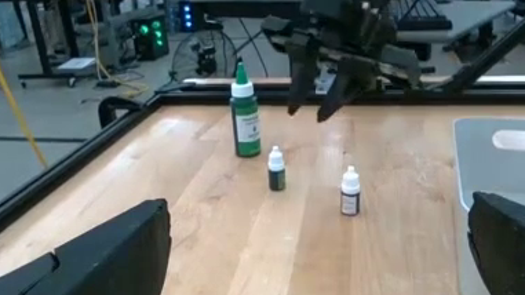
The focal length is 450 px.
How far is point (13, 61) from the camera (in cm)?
516.3
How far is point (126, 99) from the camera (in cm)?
74.3
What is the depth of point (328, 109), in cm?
47.5
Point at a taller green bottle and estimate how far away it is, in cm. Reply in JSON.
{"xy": [244, 124], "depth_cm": 56.1}
